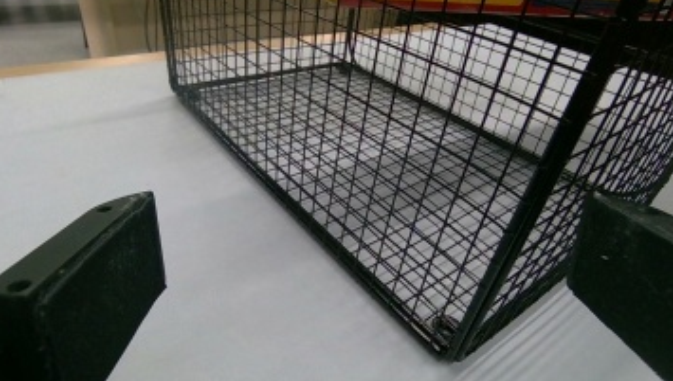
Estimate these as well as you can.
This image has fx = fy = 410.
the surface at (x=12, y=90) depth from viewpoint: 33.1 cm
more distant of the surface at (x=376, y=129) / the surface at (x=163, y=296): The surface at (x=376, y=129)
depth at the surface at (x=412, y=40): 62.5 cm
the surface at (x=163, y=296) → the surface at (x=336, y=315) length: 7.9 cm
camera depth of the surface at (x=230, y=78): 38.3 cm
